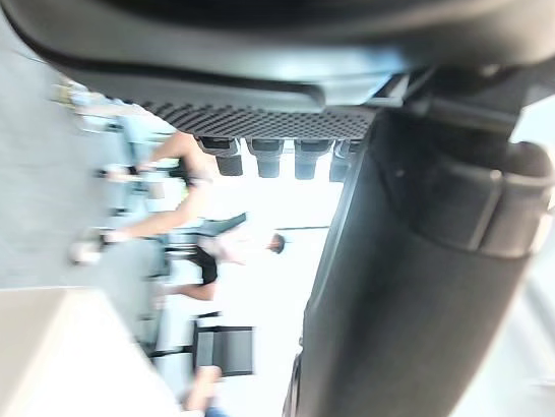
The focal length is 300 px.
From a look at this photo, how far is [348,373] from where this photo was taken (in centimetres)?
5.9

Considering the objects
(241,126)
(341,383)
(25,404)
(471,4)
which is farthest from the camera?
(25,404)

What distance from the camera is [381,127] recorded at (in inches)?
2.11

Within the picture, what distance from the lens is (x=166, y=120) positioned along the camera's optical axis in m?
0.081

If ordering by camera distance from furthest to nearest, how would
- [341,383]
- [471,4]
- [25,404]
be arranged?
[25,404] → [341,383] → [471,4]

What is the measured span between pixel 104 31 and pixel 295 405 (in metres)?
0.088

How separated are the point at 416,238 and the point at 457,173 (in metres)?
0.012

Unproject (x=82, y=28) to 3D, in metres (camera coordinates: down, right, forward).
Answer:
(-0.024, -0.026, 0.044)

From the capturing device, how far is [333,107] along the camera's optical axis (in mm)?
62

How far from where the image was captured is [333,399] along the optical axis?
0.063 m

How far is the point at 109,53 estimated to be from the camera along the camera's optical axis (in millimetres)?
47

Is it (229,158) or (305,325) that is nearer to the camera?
(305,325)

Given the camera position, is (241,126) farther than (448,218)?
Yes

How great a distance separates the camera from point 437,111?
47 mm

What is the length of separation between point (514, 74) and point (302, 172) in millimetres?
100

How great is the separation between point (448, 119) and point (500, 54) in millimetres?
10

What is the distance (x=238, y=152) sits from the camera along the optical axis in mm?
141

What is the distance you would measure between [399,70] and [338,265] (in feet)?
0.116

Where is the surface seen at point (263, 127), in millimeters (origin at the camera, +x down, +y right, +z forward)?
(-22, -4, 86)

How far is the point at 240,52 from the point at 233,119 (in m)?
0.040

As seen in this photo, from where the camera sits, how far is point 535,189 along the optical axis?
0.043m

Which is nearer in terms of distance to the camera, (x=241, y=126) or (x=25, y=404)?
(x=241, y=126)

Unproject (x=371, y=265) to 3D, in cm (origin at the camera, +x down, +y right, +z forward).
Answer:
(1.0, 1.7, 5.3)
